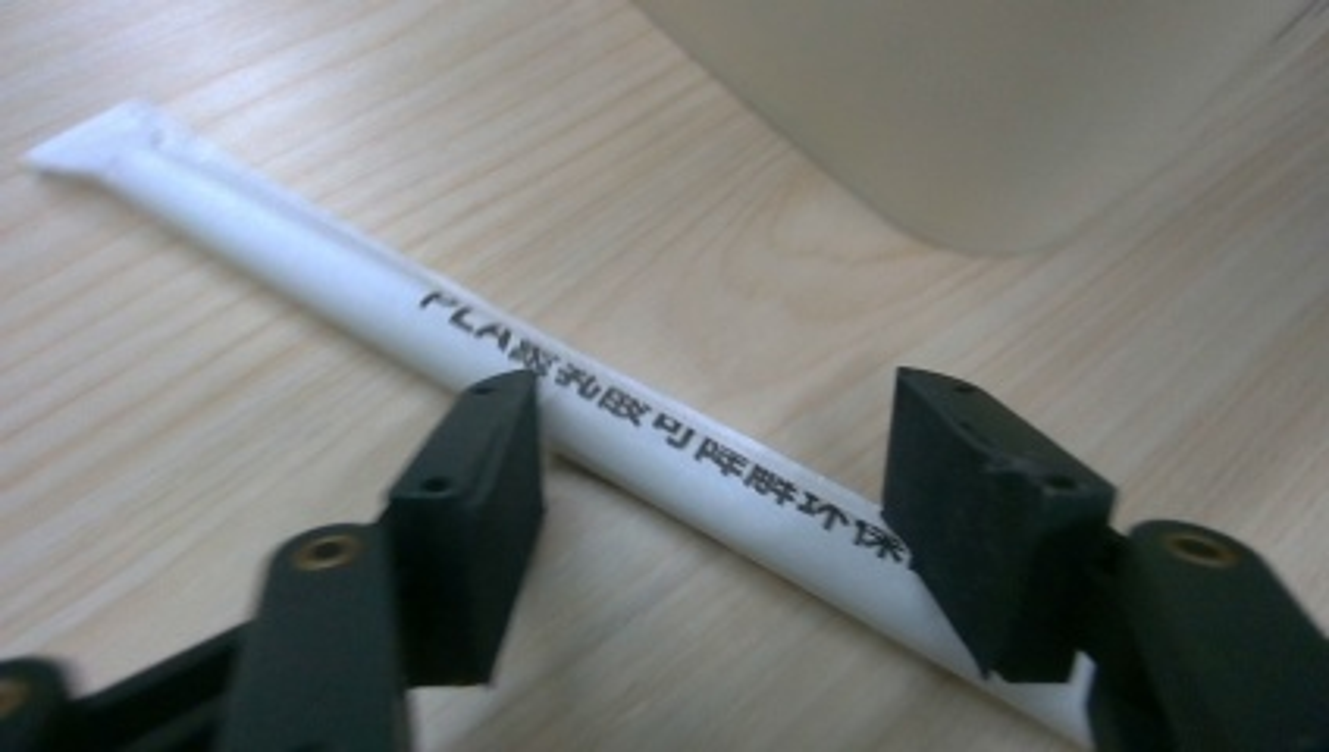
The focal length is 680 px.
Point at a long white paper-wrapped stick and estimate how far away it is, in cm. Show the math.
Position in the image: (753, 499)
Opposite edges: (557, 446), (601, 367)
Span in pixels = sqrt((601 - 557)^2 + (446 - 367)^2) = 90 px
Actual span ≈ 1.3 cm
Depth = focal length * actual span / span in pixels = 680 * 1.3 / 90 = 9.8 cm
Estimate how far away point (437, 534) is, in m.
0.064
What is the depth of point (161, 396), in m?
0.116
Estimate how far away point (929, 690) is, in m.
0.099
